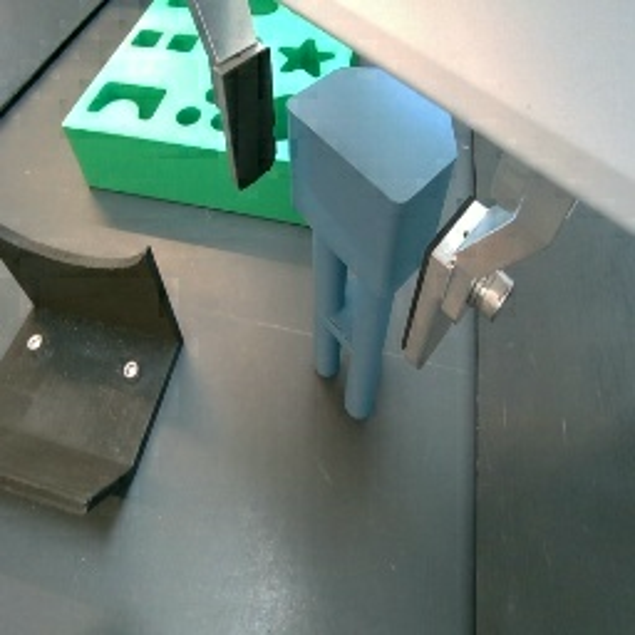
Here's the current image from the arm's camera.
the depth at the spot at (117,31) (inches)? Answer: 19.6 in
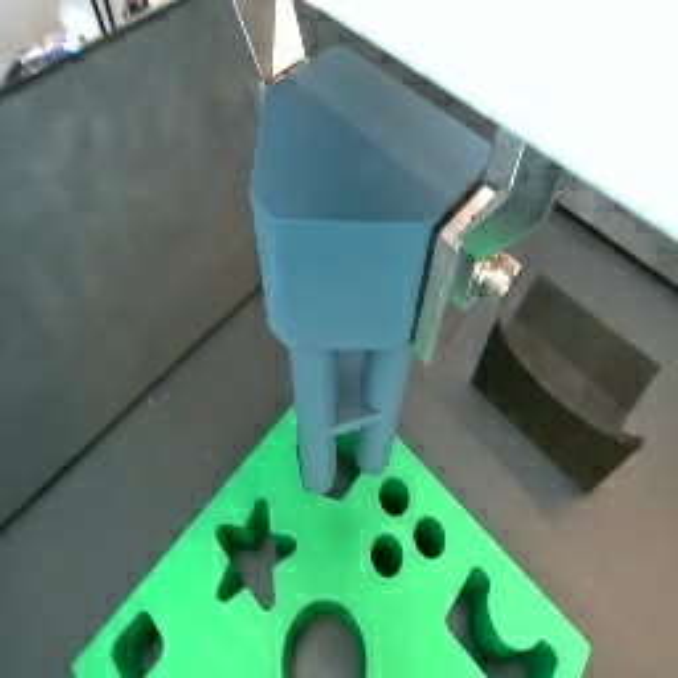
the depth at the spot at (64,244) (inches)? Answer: 13.7 in
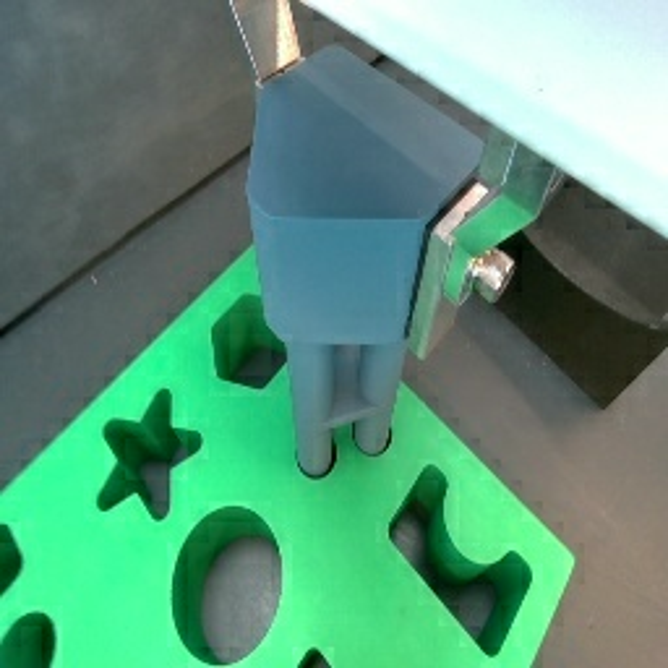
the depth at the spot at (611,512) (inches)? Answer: 9.8 in
